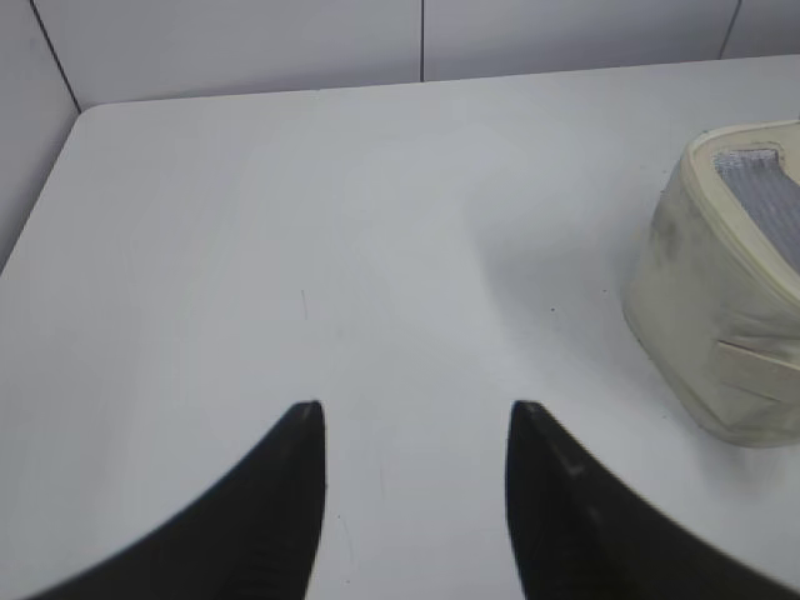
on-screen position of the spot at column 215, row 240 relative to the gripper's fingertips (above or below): above
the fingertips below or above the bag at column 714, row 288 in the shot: below
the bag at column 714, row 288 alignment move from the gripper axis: 17 centimetres to the right; 5 centimetres down
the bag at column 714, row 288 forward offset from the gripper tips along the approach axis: 23 centimetres
